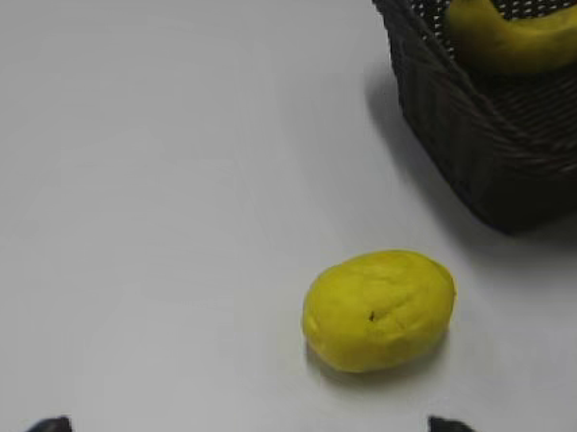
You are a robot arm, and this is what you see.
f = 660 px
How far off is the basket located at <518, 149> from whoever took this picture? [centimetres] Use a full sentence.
Along the camera's viewing axis, the basket located at <518, 149> is 32.9 cm out.

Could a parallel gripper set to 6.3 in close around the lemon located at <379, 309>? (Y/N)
Y

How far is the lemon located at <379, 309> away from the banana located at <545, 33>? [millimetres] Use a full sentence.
The distance separating the lemon located at <379, 309> and the banana located at <545, 33> is roughly 250 mm.

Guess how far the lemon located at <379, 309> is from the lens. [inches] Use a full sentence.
Seen from the camera, the lemon located at <379, 309> lies at a depth of 13.1 in.

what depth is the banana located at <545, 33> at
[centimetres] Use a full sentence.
Looking through the camera, the banana located at <545, 33> is about 44.3 cm away.

